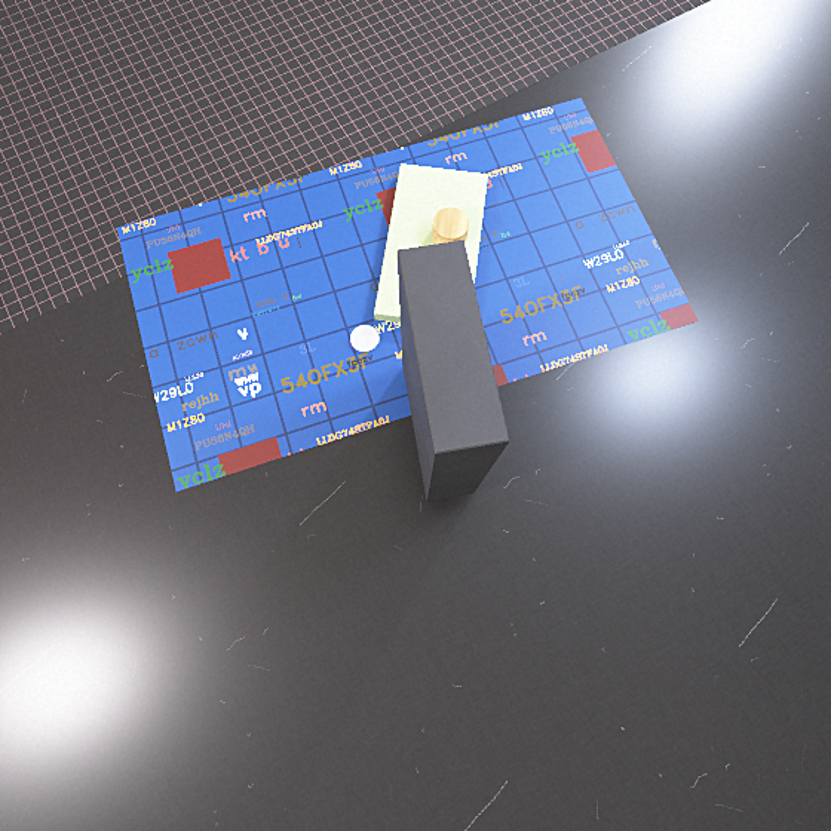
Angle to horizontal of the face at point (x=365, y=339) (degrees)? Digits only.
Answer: 0
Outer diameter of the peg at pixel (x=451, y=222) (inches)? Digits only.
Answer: 1.2
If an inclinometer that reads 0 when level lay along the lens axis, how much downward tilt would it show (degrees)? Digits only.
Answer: 74
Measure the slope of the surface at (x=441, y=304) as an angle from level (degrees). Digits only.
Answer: 0
